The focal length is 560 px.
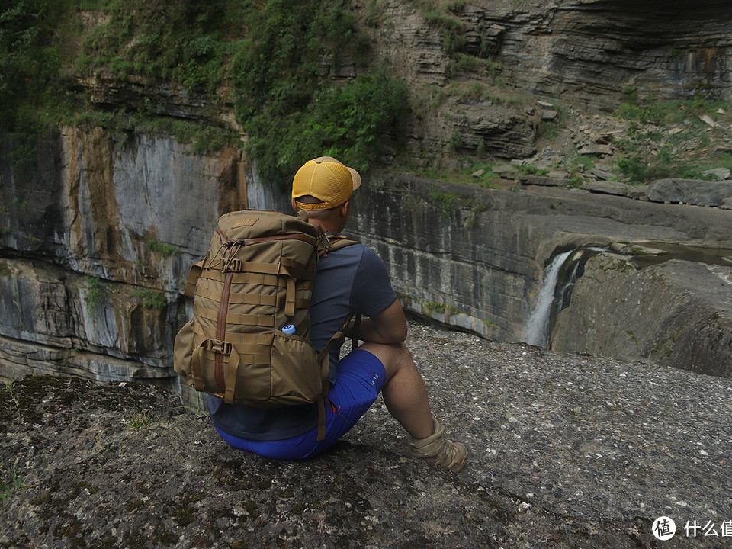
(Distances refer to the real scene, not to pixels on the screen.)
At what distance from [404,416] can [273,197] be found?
11309mm

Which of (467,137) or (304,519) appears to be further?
(467,137)

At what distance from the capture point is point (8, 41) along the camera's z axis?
15066mm

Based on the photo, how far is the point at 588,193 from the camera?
9.93m

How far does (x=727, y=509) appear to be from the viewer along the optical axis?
2.50 meters

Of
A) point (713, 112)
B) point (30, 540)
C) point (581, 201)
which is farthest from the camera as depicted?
point (713, 112)

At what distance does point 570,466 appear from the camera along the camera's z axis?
9.47ft

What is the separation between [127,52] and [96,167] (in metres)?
3.09

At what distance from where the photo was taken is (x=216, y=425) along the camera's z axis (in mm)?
2278

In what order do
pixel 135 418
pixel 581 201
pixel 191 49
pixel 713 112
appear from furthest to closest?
pixel 191 49
pixel 713 112
pixel 581 201
pixel 135 418

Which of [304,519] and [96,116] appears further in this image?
[96,116]

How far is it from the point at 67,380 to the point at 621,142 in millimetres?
11561

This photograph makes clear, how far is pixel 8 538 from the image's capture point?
2040mm

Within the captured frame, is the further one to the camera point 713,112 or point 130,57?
point 130,57

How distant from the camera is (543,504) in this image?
2514mm

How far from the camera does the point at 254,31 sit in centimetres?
1373

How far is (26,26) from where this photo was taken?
15.3m

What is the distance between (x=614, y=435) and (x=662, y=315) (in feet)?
10.2

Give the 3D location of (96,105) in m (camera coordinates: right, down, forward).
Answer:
(-7.19, -4.51, 14.98)

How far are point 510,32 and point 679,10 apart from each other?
3.49 meters

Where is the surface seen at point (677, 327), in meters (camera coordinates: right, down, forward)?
(3.10, 0.53, 5.54)

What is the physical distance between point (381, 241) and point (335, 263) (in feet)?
30.9

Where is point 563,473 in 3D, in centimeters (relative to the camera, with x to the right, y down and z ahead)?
(100, 100, 282)
